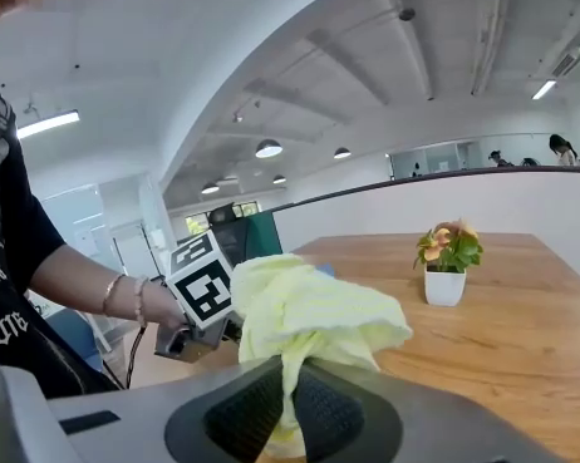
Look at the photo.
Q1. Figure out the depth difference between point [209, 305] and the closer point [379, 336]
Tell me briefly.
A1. The gap is 3.3 inches.

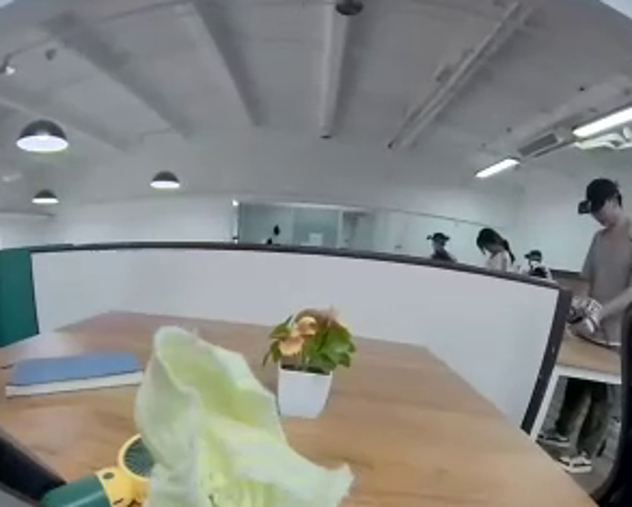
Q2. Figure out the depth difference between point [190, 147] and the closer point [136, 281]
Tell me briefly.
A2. The gap is 186.0 inches.

